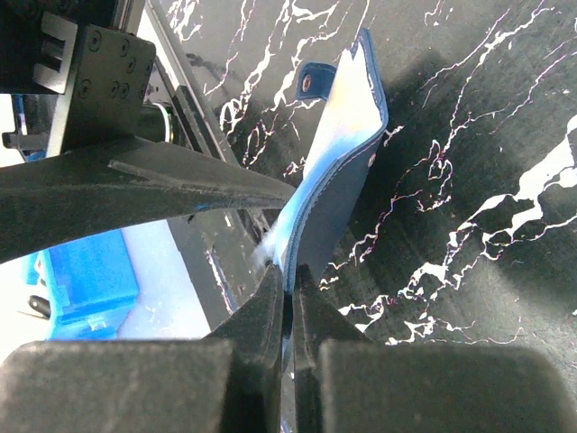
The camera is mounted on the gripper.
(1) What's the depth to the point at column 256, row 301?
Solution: 10.1 centimeters.
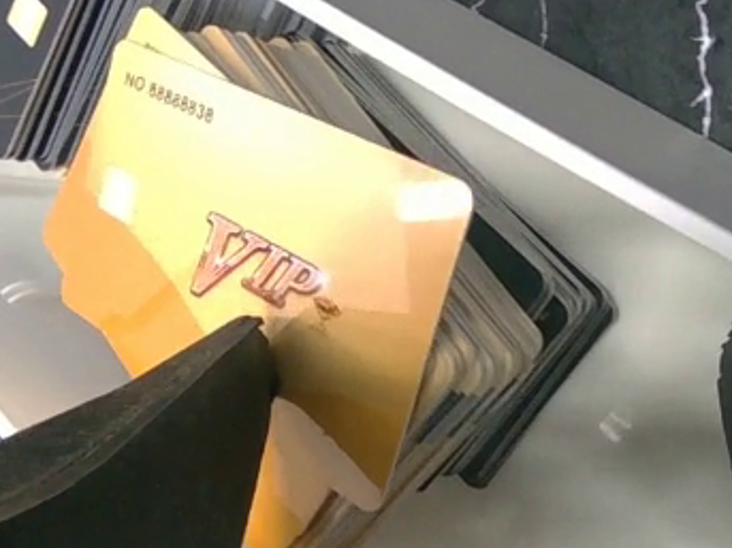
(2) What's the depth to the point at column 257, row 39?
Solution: 18.3 centimeters.
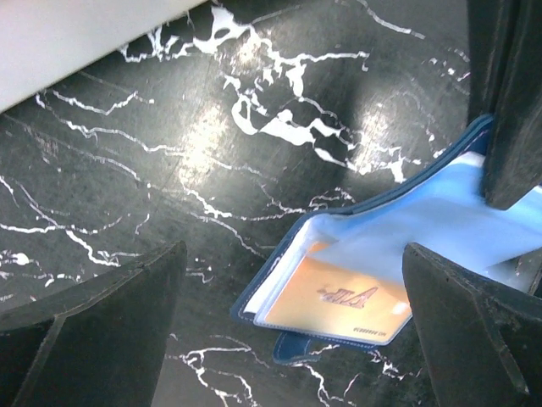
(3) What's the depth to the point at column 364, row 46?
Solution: 22.2 centimeters.
